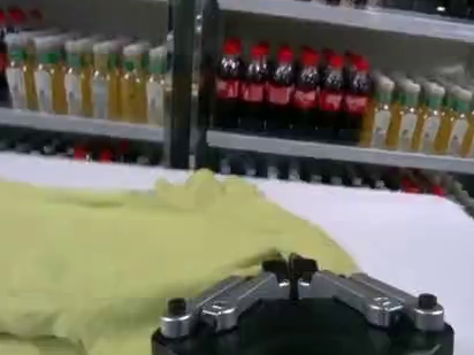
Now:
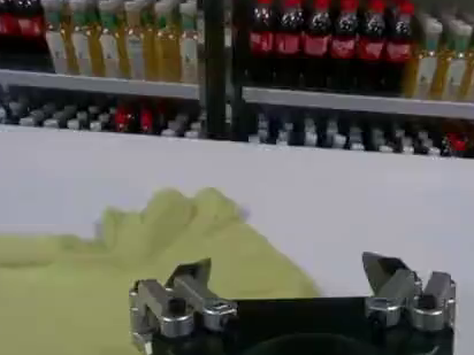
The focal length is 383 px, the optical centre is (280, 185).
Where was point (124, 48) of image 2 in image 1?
[89, 88]
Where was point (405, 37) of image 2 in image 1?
[362, 91]
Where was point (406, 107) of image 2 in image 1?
[363, 155]
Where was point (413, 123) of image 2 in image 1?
[370, 172]
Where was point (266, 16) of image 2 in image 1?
[232, 66]
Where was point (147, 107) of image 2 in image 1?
[107, 147]
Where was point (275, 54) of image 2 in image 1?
[240, 101]
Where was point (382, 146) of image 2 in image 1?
hidden
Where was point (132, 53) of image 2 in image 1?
[97, 93]
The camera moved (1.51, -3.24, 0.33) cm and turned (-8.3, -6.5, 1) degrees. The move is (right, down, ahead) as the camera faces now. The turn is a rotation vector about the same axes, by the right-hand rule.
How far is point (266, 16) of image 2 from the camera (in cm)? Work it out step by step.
In image 1: (232, 66)
Lens distortion: small
Without the rotation = (232, 66) rotated by (8.3, 6.5, -1) degrees = (272, 4)
Parallax in y = 4 − 16 = -12 px
Pixels from centre = 4 − 185 = -181 px
Depth = (focal length × move down − pixels from centre × move ahead) / parallax = (383 × (-3.24) − (-181) × 0.33) / (-12) = (-1240.92 − (-59.73)) / (-12) = -1181.19 / (-12) = 98.4 cm
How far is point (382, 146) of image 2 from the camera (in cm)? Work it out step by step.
In image 1: hidden, so can't triangulate
Depth ≈ 111.3 cm
